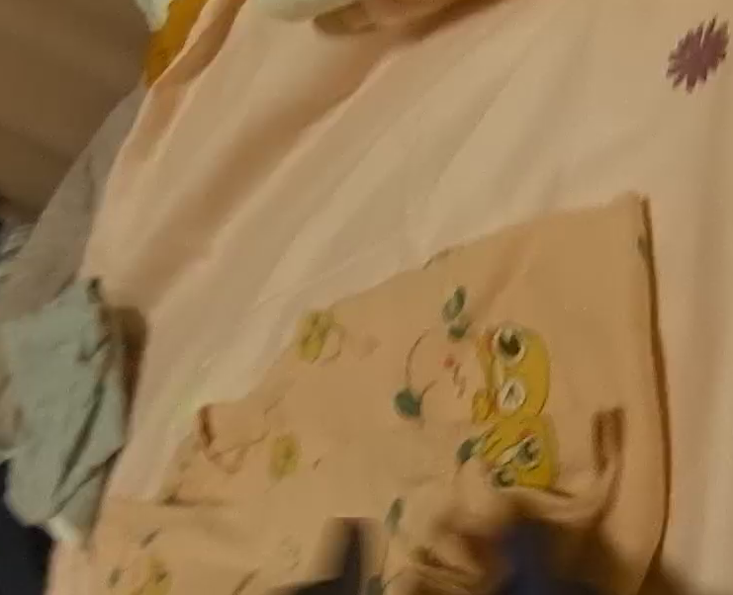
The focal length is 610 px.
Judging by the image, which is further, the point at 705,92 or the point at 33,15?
the point at 33,15

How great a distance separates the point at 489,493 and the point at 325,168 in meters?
0.241

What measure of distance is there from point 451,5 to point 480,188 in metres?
0.140

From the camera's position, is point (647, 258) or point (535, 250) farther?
point (535, 250)

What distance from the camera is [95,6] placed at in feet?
3.490

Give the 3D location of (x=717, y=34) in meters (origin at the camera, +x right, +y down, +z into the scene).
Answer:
(0.095, -0.079, 0.140)

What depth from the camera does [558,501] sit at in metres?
0.119

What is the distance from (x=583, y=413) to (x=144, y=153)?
1.517 ft

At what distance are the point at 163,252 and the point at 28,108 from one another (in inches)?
41.70

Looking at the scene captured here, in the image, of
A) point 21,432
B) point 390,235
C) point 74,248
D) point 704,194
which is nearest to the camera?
point 704,194

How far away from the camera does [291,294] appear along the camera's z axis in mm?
310

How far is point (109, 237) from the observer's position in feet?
1.793

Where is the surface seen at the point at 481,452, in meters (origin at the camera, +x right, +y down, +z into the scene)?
(0.028, 0.038, 0.145)

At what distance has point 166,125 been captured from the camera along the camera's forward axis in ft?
1.546

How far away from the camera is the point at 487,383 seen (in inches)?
6.10

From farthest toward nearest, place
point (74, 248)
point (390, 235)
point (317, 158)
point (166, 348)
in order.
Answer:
1. point (74, 248)
2. point (166, 348)
3. point (317, 158)
4. point (390, 235)

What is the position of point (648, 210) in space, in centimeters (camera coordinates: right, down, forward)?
(7.1, -2.4, 14.2)

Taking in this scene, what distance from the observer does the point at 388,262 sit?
0.241 metres

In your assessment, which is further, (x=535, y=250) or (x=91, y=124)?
(x=91, y=124)

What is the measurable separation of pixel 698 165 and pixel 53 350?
0.624 meters

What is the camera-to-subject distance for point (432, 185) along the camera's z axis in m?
0.235

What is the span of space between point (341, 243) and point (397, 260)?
5.2 cm

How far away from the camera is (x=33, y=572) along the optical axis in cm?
58.2
